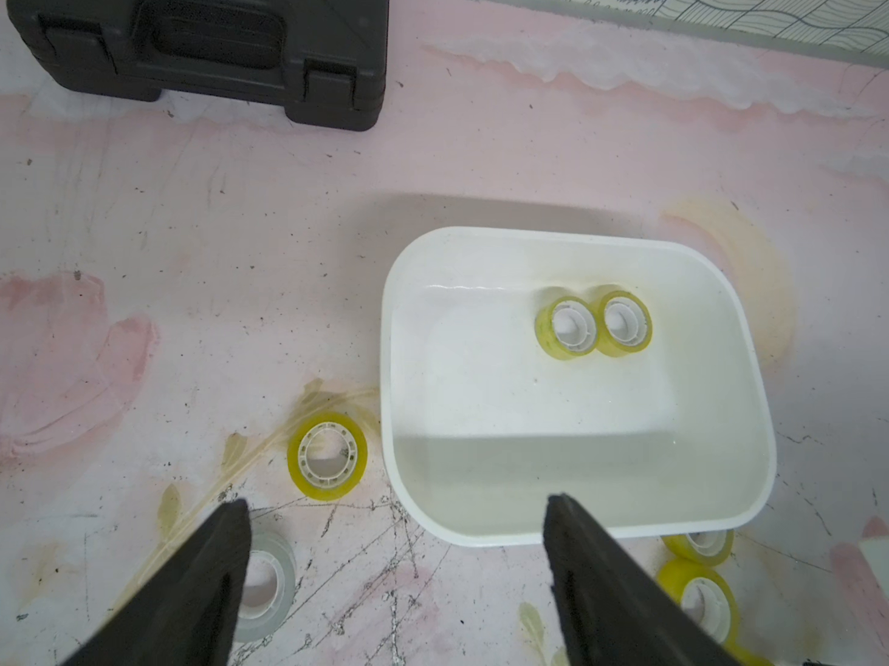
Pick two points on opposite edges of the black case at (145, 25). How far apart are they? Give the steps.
Physical size ≈ 22.7 cm
Opposite edges: (12, 21), (387, 34)
Size in pixels = sqrt((387 - 12)^2 + (34 - 21)^2) = 375 px
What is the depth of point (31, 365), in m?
0.248
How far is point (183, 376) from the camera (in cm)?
26.1
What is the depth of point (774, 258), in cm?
37.4
